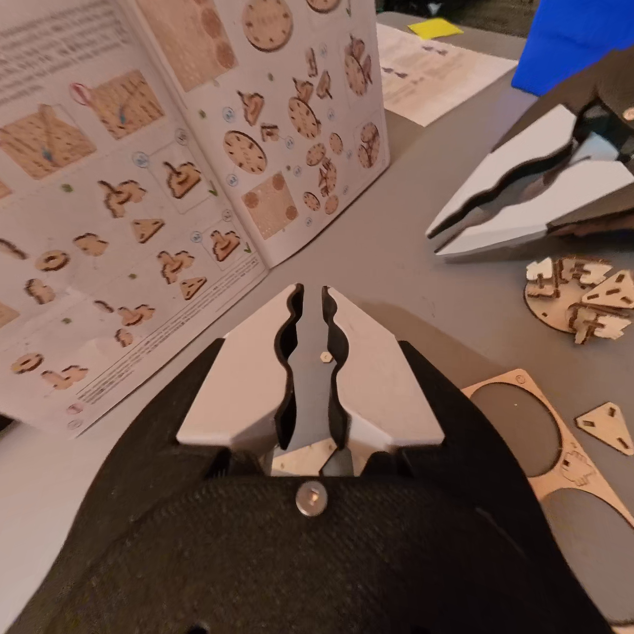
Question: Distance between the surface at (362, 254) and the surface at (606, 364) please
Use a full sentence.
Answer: The distance of the surface at (362, 254) from the surface at (606, 364) is about 188 mm.

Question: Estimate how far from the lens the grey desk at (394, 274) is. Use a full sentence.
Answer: Relative to the camera, the grey desk at (394, 274) sits at a depth of 225 mm.

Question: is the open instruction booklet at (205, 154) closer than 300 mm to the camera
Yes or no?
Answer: Yes

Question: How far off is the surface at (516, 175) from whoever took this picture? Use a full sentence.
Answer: The camera's distance to the surface at (516, 175) comes out to 180 mm.

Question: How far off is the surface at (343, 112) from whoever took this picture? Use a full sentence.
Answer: The distance between the lens and the surface at (343, 112) is 219 mm.

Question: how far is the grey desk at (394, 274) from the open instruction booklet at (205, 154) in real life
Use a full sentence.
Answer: The segment joining the open instruction booklet at (205, 154) and the grey desk at (394, 274) has a length of 161 mm.

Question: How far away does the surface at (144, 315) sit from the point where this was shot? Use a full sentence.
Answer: From where the picture was taken, the surface at (144, 315) is about 175 mm away.

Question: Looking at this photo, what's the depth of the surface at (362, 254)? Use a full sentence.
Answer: The camera's distance to the surface at (362, 254) comes out to 237 mm.

